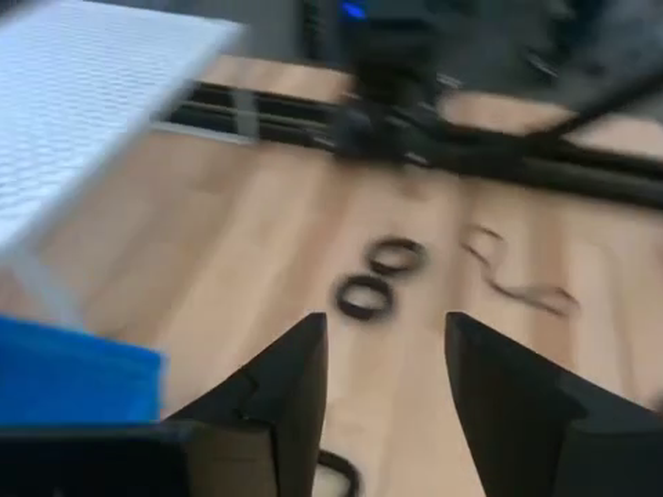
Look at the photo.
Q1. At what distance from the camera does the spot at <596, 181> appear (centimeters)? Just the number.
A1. 48.1

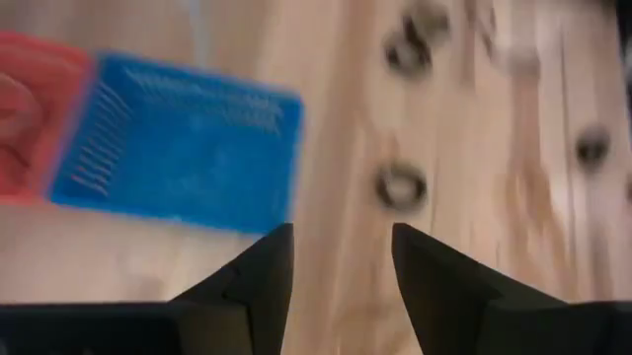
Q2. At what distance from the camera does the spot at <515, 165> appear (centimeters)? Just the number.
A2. 35.8

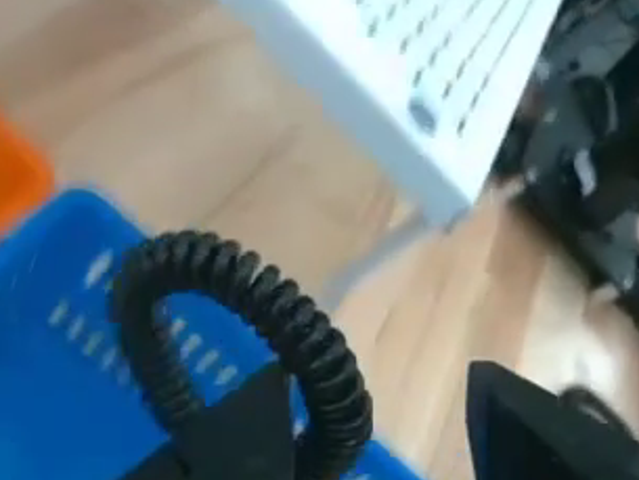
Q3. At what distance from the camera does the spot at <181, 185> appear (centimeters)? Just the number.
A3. 29.6

